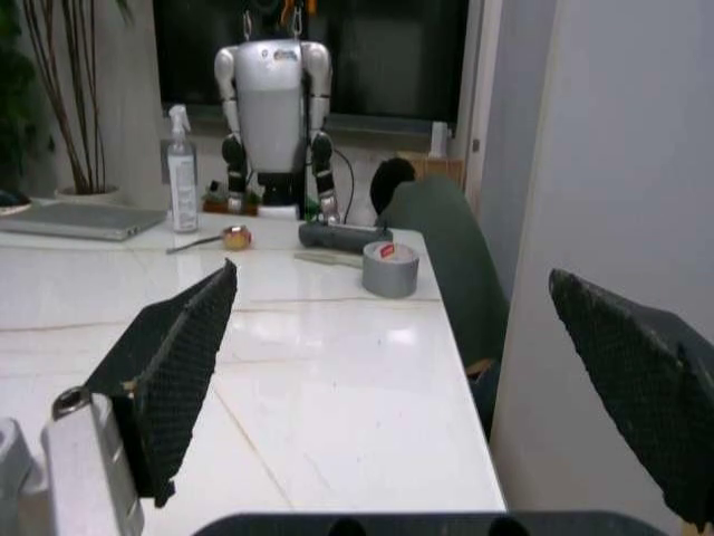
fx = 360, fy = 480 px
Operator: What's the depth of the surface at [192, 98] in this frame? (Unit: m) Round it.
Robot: It's 2.45 m away.
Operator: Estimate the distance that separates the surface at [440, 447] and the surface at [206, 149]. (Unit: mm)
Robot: Estimated: 2689 mm.
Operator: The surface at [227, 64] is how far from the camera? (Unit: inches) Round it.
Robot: I'd estimate 42 in.
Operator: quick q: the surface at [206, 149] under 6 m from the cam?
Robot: yep
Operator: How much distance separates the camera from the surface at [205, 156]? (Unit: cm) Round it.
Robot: 266 cm.
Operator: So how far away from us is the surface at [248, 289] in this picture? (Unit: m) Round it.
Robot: Close to 0.63 m.
